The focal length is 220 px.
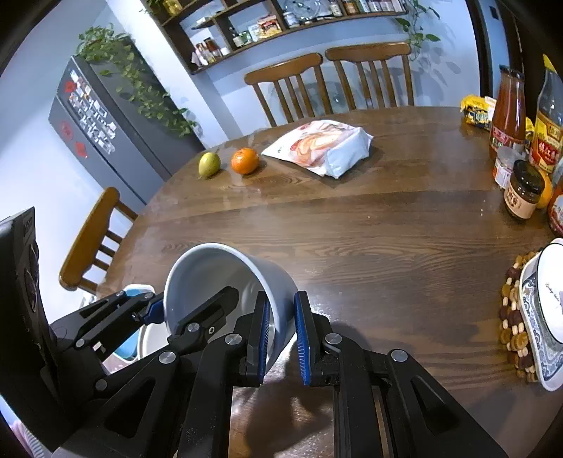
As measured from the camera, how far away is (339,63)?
753 mm

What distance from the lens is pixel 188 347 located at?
0.088 metres

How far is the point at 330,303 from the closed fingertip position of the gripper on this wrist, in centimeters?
11.4

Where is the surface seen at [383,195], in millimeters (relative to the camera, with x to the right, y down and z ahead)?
(149, -66, 281)

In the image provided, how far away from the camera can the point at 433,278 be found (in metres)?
0.190

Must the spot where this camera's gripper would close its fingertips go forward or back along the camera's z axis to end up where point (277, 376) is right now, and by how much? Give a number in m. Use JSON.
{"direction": "forward", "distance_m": 0.068}

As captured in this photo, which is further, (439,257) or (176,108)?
(176,108)

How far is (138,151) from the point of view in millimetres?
1003

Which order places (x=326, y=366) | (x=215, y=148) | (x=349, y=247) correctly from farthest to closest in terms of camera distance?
(x=215, y=148)
(x=349, y=247)
(x=326, y=366)

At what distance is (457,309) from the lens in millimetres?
159

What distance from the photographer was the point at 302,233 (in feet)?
0.978

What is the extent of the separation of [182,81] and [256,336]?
4.899ft

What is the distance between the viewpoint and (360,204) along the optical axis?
287 mm

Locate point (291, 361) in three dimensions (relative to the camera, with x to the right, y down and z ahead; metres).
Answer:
(0.013, 0.125, 0.202)

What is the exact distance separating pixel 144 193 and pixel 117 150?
400 millimetres

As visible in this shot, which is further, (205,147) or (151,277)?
(205,147)

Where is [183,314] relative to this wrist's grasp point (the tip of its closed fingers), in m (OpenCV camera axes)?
(-0.067, 0.013, 0.004)

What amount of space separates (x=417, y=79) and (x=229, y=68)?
1136mm

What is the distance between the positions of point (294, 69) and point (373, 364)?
1.186 meters

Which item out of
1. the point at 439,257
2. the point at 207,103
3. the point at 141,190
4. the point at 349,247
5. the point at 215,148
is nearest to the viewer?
the point at 439,257

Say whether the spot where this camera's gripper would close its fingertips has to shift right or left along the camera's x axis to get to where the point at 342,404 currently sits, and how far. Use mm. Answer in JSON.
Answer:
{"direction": "right", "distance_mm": 17}

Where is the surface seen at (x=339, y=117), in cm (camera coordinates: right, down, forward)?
(15.1, -31.1, 46.8)

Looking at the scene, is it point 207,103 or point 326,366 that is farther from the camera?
point 207,103

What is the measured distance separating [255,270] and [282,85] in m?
1.215

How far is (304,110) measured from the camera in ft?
3.449

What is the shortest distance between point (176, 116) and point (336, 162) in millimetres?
1344

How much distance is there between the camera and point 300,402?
0.563ft
